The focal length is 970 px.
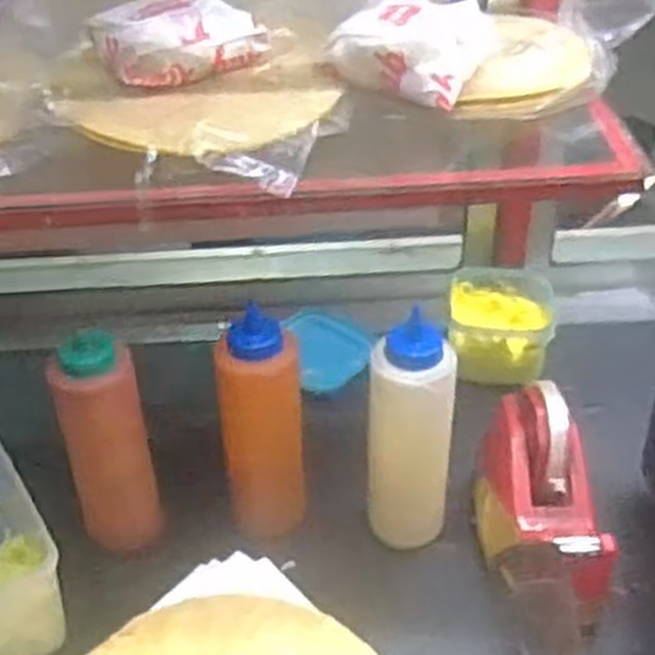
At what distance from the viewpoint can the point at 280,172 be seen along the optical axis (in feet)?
2.072

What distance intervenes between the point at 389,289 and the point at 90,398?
42.0cm

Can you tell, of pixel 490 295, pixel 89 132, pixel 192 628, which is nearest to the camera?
pixel 89 132

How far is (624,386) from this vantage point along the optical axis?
888 millimetres

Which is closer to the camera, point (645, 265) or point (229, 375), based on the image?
point (229, 375)

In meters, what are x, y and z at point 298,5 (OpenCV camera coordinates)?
(-0.026, -0.291, 0.877)

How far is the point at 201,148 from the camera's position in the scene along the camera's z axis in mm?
632

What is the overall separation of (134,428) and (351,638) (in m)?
0.216

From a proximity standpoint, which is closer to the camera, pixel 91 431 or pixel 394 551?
pixel 91 431

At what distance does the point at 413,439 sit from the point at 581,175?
218 millimetres

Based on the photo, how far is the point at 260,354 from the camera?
26.78 inches

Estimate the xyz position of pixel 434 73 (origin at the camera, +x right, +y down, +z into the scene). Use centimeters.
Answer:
(7.4, -17.5, 67.1)

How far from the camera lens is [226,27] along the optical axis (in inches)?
27.44

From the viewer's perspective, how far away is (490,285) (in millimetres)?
949

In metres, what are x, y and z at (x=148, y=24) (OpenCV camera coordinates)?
(-0.126, -0.213, 0.680)

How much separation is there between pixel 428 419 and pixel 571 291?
386 millimetres

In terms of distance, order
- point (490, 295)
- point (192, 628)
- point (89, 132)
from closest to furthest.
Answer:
point (89, 132) < point (192, 628) < point (490, 295)

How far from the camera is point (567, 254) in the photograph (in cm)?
106.7

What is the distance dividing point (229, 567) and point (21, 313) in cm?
41.3

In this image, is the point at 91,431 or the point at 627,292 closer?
the point at 91,431

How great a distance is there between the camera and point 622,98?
1.732 meters

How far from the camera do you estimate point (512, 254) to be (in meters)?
0.978

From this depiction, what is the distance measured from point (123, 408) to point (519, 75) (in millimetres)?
378
